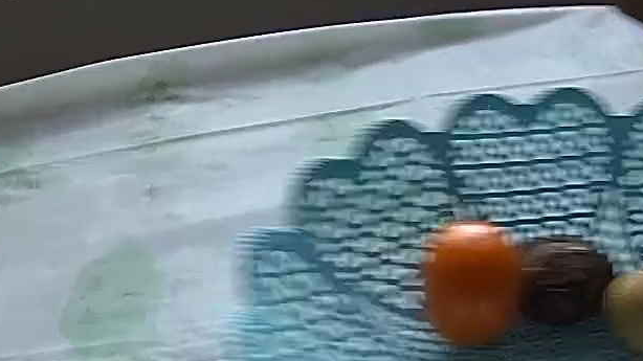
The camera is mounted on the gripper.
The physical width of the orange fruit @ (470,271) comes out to 32 mm.
